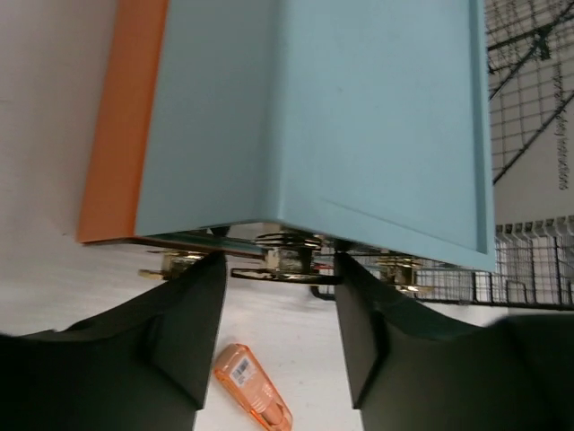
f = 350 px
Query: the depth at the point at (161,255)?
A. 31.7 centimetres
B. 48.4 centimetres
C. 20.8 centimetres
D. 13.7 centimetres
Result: C
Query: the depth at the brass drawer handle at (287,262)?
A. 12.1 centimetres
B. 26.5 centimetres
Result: A
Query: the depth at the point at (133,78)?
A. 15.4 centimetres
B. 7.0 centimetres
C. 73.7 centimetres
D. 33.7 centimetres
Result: A
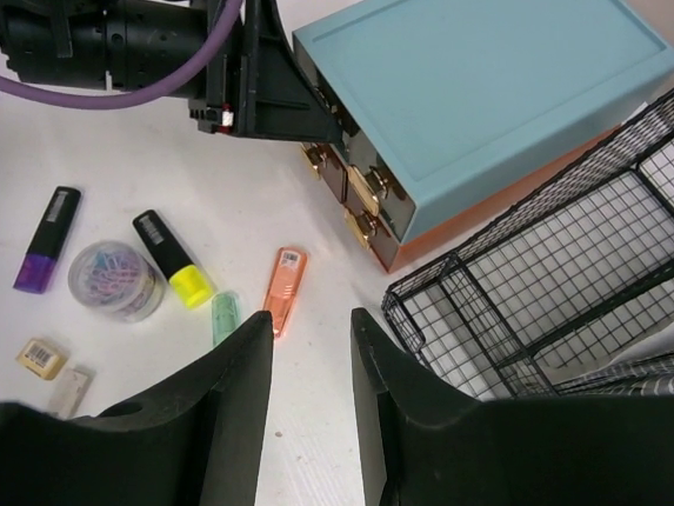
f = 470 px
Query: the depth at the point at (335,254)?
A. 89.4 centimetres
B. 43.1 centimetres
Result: B
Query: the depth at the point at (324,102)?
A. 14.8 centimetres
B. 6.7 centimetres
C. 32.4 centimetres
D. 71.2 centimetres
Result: C
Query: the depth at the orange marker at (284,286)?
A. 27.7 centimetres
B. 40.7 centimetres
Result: B
